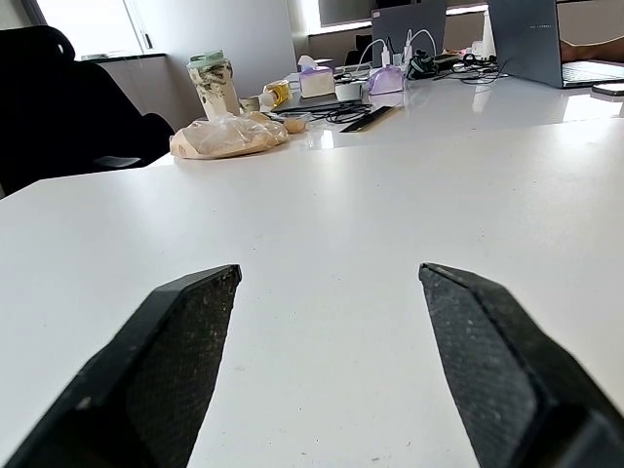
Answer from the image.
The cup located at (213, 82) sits 58.7 cm from the camera.
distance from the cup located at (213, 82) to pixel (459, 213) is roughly 54.8 cm
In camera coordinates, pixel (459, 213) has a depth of 28.5 cm.
